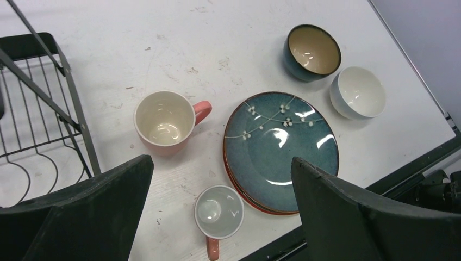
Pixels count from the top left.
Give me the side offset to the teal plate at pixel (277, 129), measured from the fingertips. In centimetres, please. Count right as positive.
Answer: 9.1
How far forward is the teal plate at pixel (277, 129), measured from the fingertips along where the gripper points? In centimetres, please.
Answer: 19.9
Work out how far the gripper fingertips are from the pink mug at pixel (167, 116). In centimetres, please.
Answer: 24.9
